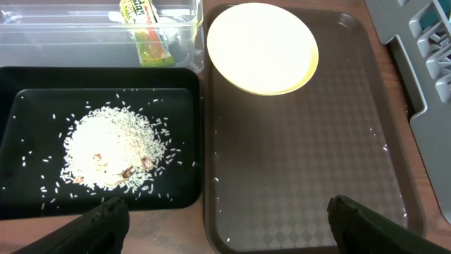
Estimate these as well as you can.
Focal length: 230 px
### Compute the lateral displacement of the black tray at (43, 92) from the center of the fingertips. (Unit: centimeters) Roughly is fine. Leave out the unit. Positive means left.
26

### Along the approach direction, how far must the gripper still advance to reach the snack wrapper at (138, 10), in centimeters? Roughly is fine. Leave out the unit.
29

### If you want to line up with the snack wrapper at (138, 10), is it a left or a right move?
left

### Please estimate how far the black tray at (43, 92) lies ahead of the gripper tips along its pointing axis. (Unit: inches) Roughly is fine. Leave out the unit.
10

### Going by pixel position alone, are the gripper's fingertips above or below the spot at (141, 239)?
above

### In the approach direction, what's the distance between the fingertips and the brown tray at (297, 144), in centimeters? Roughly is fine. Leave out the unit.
23

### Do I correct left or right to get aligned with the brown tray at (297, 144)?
right

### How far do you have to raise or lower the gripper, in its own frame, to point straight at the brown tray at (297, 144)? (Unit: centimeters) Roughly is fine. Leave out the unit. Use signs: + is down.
10

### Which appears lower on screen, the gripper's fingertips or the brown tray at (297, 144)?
the gripper's fingertips

